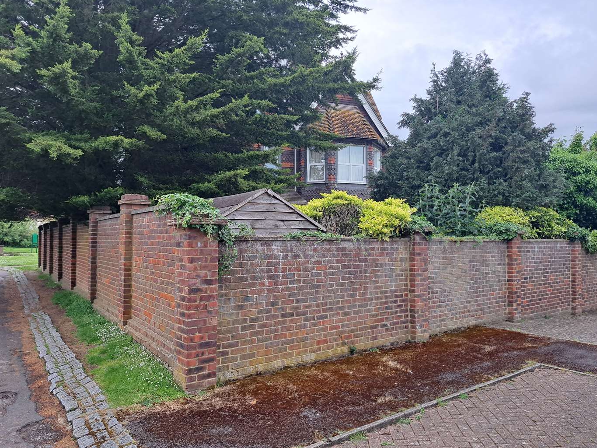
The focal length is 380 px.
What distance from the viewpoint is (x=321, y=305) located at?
5.84 m

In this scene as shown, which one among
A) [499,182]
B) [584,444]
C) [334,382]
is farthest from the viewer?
[499,182]

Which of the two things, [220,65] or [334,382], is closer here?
[334,382]

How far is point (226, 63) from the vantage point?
10.5m

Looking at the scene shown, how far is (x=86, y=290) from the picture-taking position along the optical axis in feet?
32.5

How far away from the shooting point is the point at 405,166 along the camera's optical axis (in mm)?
13558

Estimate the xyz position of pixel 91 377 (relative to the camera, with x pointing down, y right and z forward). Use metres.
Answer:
(2.04, -2.74, 5.08)

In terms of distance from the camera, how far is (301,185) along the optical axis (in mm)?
12720

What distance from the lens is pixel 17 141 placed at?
8740mm

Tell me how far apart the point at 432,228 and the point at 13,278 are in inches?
756

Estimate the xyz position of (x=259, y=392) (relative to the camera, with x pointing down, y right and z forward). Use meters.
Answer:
(2.03, -0.47, 4.63)

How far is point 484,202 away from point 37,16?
13167mm

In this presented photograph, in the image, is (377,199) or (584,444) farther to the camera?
(377,199)

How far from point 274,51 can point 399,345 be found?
1023 centimetres

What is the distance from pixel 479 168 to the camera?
11997mm

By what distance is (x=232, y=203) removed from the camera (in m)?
6.45

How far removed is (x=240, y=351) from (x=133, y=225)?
123 inches

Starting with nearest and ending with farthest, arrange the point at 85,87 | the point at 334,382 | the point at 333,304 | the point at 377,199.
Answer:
the point at 334,382
the point at 333,304
the point at 85,87
the point at 377,199

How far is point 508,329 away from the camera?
8.35 metres

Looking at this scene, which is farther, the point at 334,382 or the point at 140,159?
the point at 140,159

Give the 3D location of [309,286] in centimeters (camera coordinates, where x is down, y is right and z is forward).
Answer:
(93, 17, 571)

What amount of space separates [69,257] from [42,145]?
17.0ft

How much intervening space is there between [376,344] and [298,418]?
2.88 m
